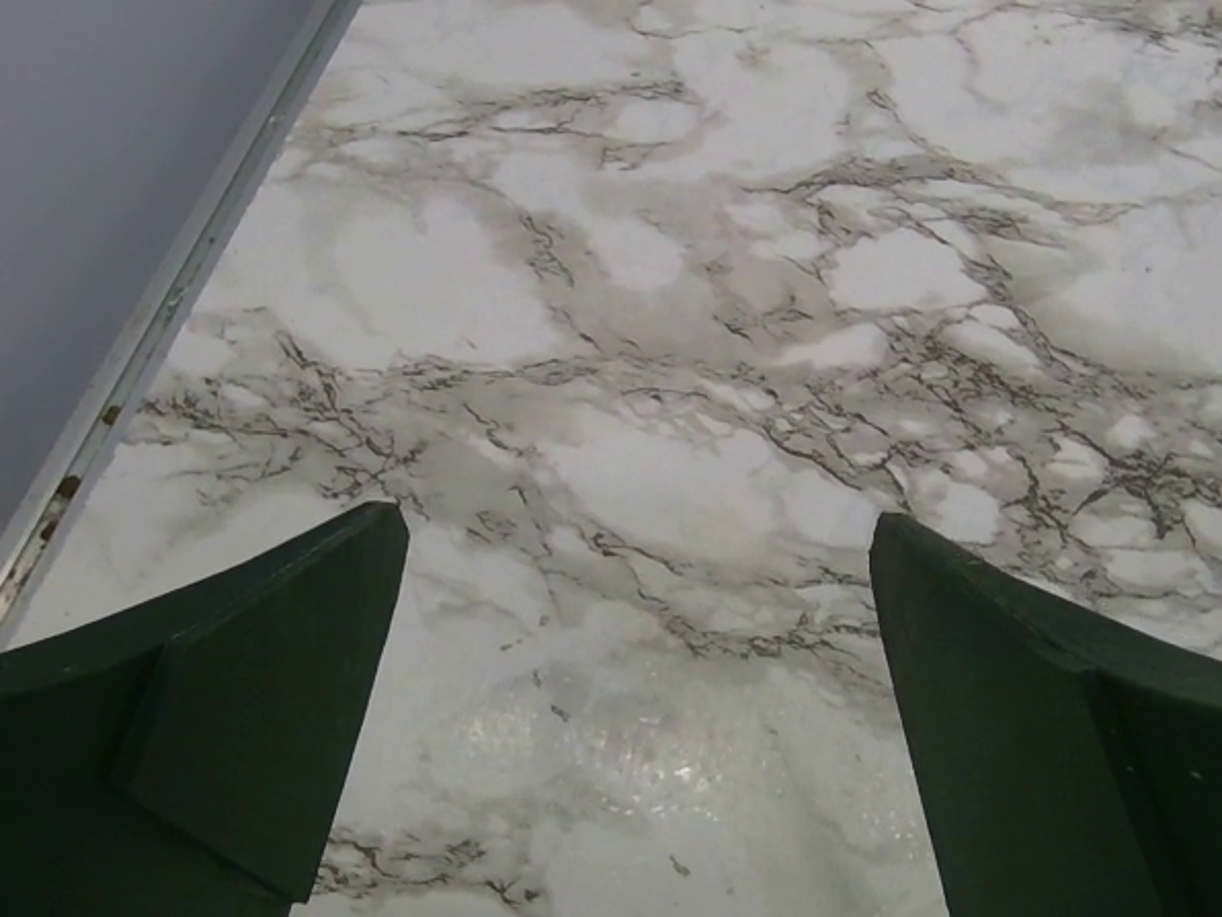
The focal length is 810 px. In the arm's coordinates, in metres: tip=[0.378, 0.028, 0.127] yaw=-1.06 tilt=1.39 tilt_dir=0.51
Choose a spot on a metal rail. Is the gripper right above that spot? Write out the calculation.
Metal rail: at (185, 302)
Going straight down, the gripper lands at: (643, 672)
Error right in the picture ≈ -0.180 m
Error up in the picture ≈ 0.142 m
Picture right, in the arm's axes = (cos(yaw), sin(yaw)) = (cos(-1.06), sin(-1.06)) = (0.489, -0.872)
Picture up, in the arm's axes = (-sin(yaw), cos(yaw)) = (0.872, 0.489)
Move = error right · picture right + error up · picture up = -0.180 · (0.489, -0.872) + 0.142 · (0.872, 0.489) = (0.036, 0.226) m
Goal = tip + move = (0.378, 0.028) + (0.036, 0.226) = (0.414, 0.254) m
Length of the move = √(0.036² + 0.226²) = 0.229 m
Lined up (within 0.02 m)? 0.229 ≥ 0.02, so no
